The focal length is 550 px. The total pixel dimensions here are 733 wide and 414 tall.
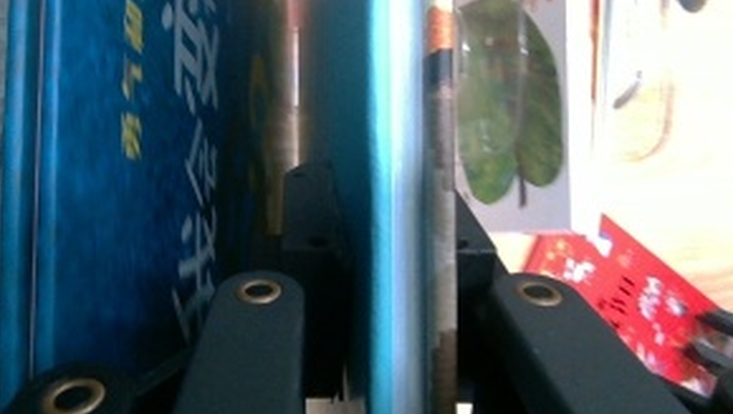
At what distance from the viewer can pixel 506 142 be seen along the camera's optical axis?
302 mm

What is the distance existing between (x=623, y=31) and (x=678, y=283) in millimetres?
274

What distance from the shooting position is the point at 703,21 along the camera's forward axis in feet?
1.828

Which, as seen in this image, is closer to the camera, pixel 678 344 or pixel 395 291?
pixel 395 291

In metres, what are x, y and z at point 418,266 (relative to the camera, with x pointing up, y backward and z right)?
(-0.007, -0.068, 0.006)

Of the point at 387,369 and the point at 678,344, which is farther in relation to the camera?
the point at 678,344

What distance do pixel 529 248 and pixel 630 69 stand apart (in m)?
0.166

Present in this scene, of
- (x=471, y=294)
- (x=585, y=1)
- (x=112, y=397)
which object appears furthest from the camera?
(x=585, y=1)

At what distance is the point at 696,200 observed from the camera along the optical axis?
1.759ft

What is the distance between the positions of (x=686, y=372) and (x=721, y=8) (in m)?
0.351

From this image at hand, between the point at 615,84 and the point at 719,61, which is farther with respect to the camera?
the point at 719,61

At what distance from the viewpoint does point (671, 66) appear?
53.2 centimetres

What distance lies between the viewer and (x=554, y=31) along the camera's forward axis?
28.9cm

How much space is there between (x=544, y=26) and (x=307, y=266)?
10.05 inches

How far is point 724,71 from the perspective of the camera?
565 millimetres

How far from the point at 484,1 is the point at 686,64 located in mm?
316

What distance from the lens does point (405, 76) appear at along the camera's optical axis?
0.227 feet

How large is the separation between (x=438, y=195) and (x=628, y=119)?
49.4 centimetres

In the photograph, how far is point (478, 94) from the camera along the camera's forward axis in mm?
328

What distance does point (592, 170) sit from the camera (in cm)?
29.6

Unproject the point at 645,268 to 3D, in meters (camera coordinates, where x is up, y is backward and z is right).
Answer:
(-0.052, -0.486, 0.232)

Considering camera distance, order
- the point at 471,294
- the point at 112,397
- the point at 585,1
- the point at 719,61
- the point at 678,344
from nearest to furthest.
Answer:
the point at 112,397 → the point at 471,294 → the point at 585,1 → the point at 678,344 → the point at 719,61

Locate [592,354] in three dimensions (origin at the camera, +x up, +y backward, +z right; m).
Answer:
(-0.017, -0.064, 0.025)
